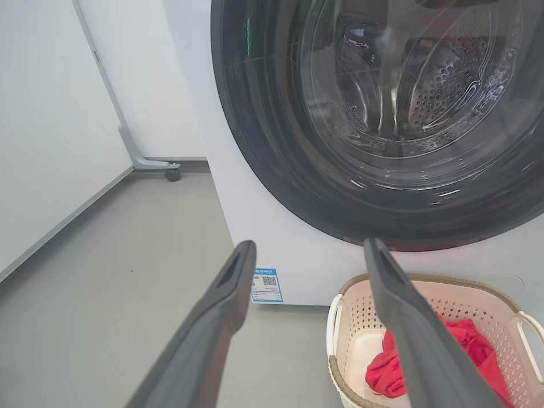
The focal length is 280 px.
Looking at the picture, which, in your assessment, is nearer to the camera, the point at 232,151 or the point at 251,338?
the point at 232,151

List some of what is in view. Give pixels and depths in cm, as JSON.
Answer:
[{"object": "castor", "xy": [172, 174], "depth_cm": 113.3}, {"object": "white panel", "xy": [27, 141], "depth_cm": 73.3}]

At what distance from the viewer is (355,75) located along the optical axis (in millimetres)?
333

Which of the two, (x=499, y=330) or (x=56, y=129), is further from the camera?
(x=56, y=129)

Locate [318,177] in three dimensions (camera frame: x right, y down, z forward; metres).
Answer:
(0.062, -0.034, 0.364)

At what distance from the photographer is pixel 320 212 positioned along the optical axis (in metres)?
0.381

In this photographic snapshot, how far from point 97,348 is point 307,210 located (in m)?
0.520

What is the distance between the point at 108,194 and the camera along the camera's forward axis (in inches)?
43.71

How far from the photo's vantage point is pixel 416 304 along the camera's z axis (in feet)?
0.221

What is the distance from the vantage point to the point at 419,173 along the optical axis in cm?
37.0

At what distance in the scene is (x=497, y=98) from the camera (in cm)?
29.9

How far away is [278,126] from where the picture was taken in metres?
0.342

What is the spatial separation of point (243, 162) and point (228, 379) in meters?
0.373

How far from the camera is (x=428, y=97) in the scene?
1.067 feet

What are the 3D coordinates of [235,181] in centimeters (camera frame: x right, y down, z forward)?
(-5.3, -3.2, 41.9)

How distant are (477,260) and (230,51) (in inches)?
18.10

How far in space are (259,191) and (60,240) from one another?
80.1cm

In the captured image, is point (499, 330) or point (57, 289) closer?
point (499, 330)
